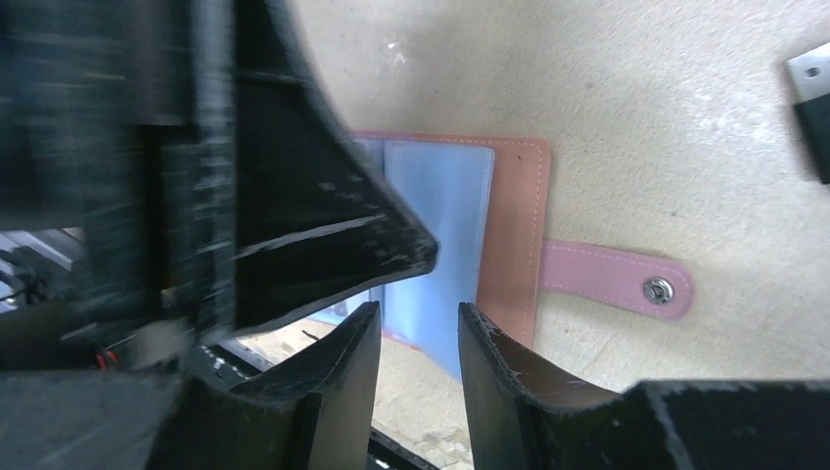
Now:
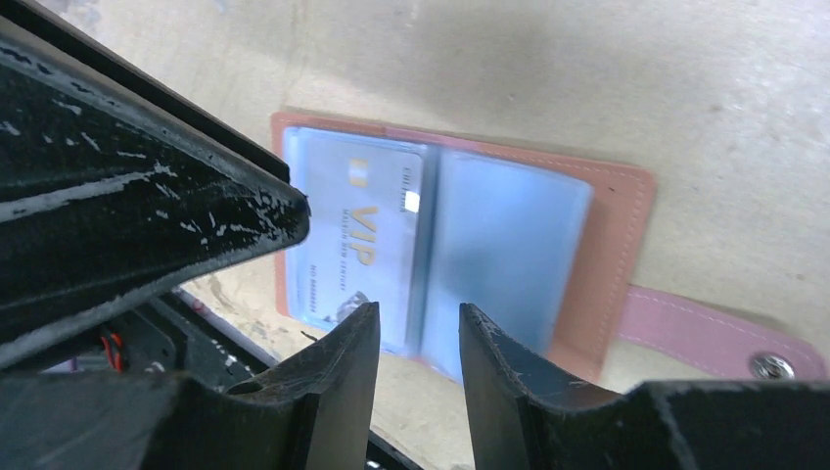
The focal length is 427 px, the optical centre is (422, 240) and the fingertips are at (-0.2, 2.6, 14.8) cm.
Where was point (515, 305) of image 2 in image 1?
[447, 263]
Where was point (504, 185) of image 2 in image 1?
[431, 163]
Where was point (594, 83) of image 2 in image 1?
[498, 75]
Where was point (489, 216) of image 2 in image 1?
[424, 192]
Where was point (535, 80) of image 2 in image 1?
[453, 78]
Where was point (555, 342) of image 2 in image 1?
[487, 296]
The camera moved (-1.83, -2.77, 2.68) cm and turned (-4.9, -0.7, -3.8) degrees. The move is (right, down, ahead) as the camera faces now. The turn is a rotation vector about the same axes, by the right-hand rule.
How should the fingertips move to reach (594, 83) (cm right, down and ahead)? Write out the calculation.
In image 1: (498, 75)
Lens distortion: small
Corrected for the turn = (498, 75) rotated by (4.9, 0.7, 3.8) degrees = (519, 37)
Shift in x = 519 − 594 = -75 px
Pixels from centre = 519 − 422 = 97 px
Depth = (focal length × move right − pixels from centre × move ahead) / shift = (427 × (-1.83) − 97 × 2.68) / (-75) = (-781.41 − 259.96) / (-75) = -1041.37 / (-75) = 13.9 cm
Right of the camera = (x − centre x) × depth / focal length = (594 − 422) × 13.9 / 427 = 5.6 cm
Down from the camera = (y − centre y) × depth / focal length = (83 − 240) × 13.9 / 427 = -5.1 cm
From the fingertips = (right, down, depth) − fingertips = (5.6, -5.1, 13.9) − (-0.2, 2.6, 14.8) = (5.8, -7.7, -0.9) cm
Would closing now pinch that exact spot? no
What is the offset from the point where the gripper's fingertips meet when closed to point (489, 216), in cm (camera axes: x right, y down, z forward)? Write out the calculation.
In image 1: (424, 192)
Lens distortion: small
Corrected for the turn = (424, 192) rotated by (4.9, 0.7, 3.8) degrees = (434, 155)
Shift in y = 155 − 216 = -61 px
Pixels from centre = 155 − 240 = -85 px
Depth = (focal length × move down − pixels from centre × move ahead) / shift = (427 × (-2.77) − (-85) × 2.68) / (-61) = (-1182.79 − (-227.8)) / (-61) = -954.99 / (-61) = 15.7 cm
Right of the camera = (x − centre x) × depth / focal length = (489 − 422) × 15.7 / 427 = 2.5 cm
Down from the camera = (y − centre y) × depth / focal length = (216 − 240) × 15.7 / 427 = -0.9 cm
From the fingertips = (right, down, depth) − fingertips = (2.5, -0.9, 15.7) − (-0.2, 2.6, 14.8) = (2.7, -3.5, 0.9) cm
Would closing now pinch that exact spot? no
